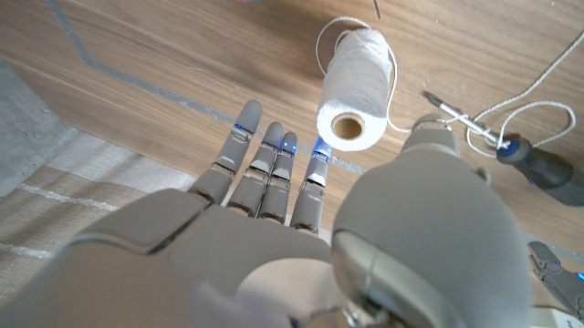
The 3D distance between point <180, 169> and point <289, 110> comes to 36 centimeters.
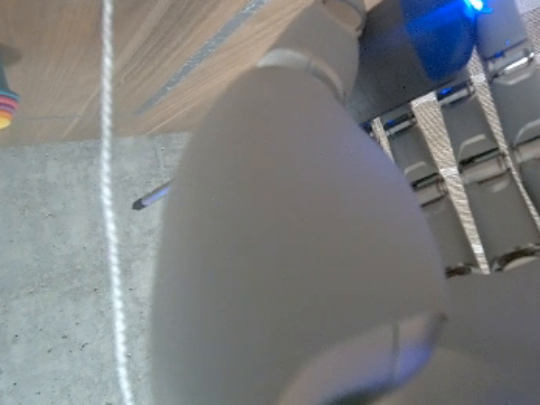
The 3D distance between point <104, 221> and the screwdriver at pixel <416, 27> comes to 93 centimeters.
